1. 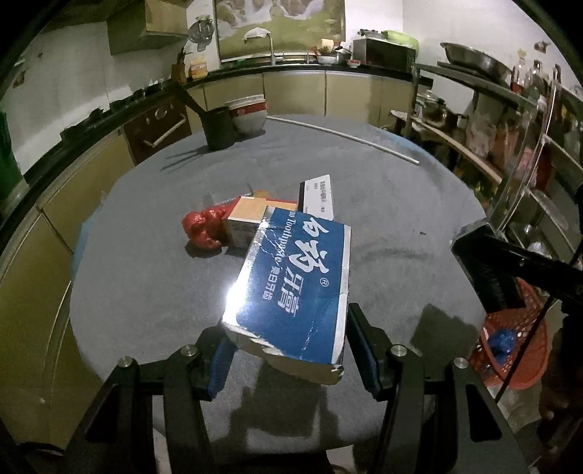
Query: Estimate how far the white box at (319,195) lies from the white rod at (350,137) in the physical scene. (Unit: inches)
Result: 14.2 inches
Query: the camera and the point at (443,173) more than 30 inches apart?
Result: nope
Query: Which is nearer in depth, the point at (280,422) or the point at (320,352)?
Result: the point at (320,352)
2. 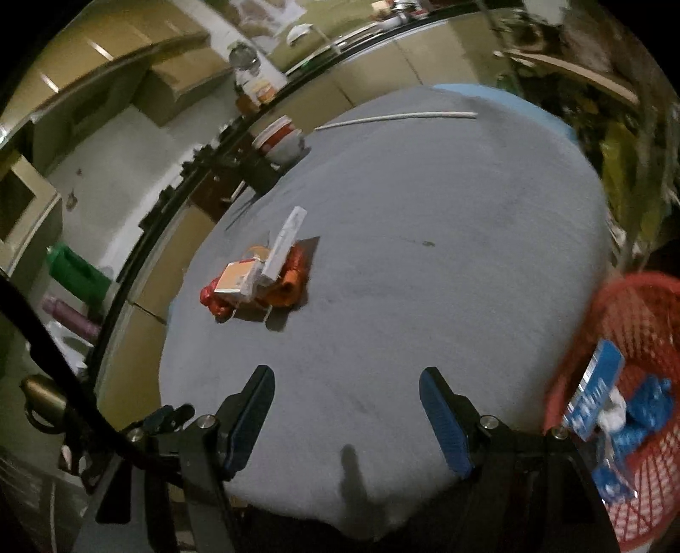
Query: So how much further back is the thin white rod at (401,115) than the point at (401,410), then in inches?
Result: 9.2 inches
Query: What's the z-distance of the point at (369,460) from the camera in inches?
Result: 5.9 inches
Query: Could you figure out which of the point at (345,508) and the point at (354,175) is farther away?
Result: the point at (354,175)
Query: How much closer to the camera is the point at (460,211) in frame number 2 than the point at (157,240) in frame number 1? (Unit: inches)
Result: 3.6 inches
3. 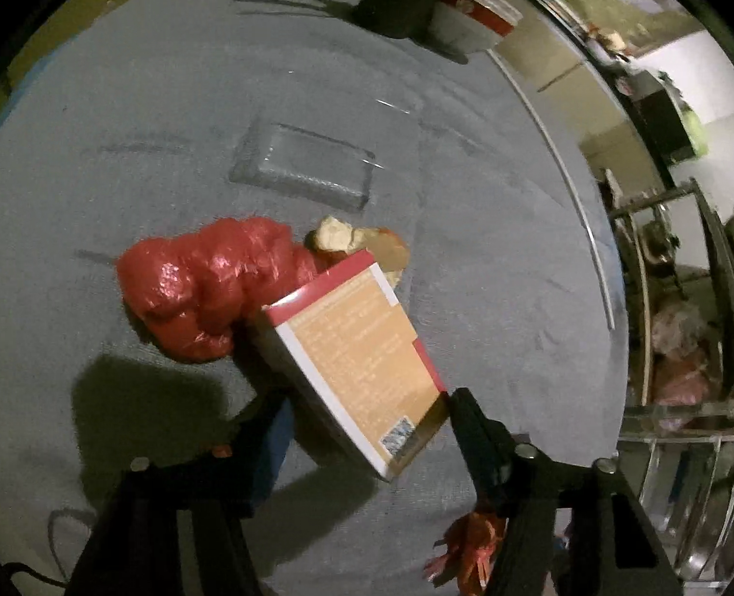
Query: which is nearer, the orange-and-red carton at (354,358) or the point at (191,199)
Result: the orange-and-red carton at (354,358)
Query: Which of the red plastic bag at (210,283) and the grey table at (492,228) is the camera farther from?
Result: the grey table
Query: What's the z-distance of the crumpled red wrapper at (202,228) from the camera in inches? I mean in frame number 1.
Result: 10.4 inches
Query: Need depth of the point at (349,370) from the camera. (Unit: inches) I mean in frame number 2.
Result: 7.8 inches
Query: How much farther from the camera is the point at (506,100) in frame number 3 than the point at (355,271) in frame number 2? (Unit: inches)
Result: 2.0 inches
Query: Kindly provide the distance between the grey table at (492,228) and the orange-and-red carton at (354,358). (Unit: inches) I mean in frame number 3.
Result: 6.8 inches
